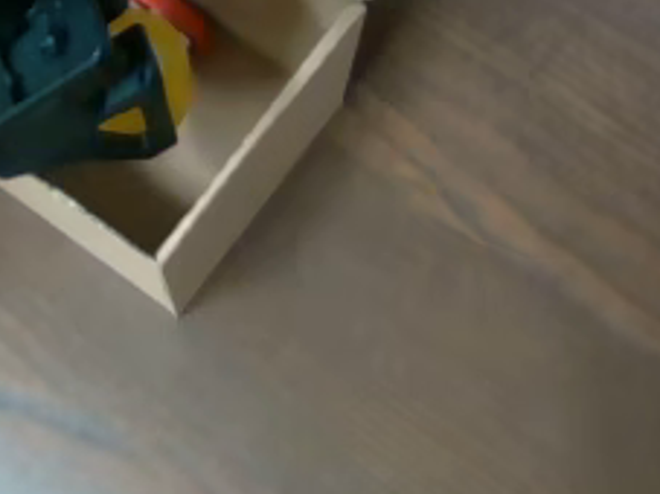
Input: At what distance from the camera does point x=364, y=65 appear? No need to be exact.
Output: 489mm.
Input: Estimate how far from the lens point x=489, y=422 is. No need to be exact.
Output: 448mm.
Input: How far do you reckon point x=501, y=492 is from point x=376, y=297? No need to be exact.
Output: 105mm.
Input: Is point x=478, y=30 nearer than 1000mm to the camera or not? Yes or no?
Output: Yes.
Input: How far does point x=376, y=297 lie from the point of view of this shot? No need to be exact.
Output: 459mm.
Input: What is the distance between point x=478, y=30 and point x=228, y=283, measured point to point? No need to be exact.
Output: 177mm.
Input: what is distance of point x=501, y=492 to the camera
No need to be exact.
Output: 440mm.
